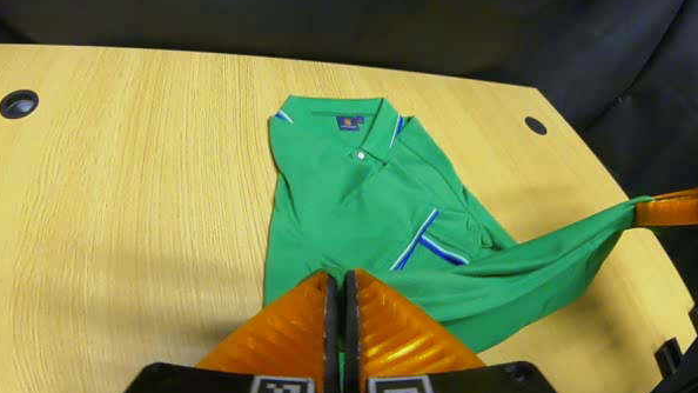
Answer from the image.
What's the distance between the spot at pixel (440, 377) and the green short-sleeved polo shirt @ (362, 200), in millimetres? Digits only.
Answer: 315
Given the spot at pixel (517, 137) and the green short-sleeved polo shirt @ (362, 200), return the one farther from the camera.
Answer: spot at pixel (517, 137)
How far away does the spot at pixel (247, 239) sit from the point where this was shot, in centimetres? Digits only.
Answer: 33.2
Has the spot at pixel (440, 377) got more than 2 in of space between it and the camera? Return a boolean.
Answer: True
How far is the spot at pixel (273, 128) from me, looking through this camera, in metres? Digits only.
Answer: 0.426
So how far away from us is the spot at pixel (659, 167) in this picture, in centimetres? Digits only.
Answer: 80.4
